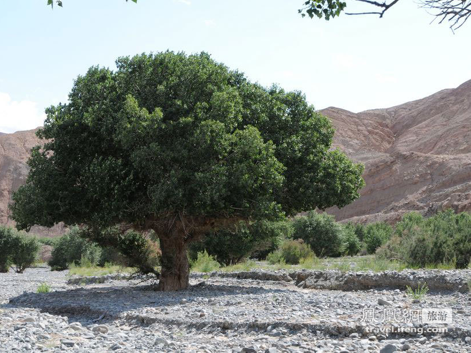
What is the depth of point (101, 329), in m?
9.238
